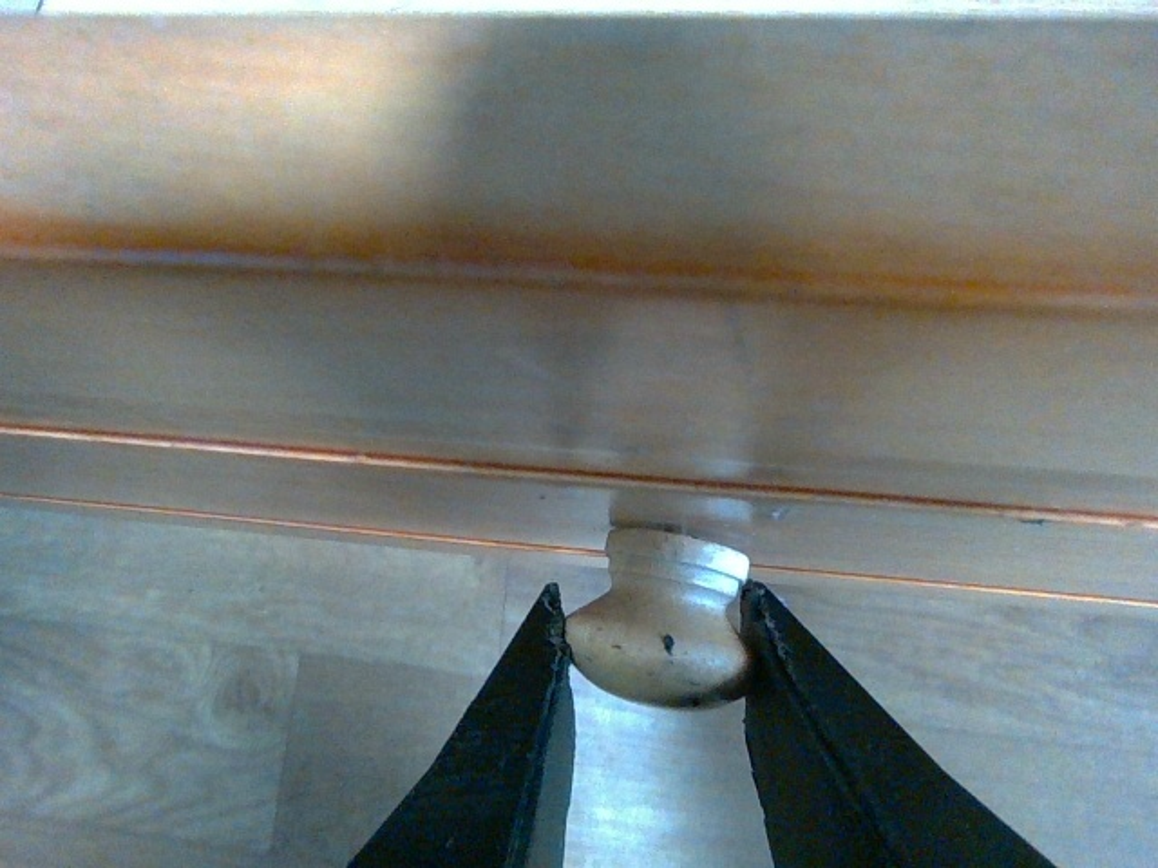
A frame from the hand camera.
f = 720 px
Prompt: please estimate depth for the knob
Response: 9 cm from the camera.

Prompt: How far should the jaws open to grab the knob?
Response: Somewhere near 2 cm.

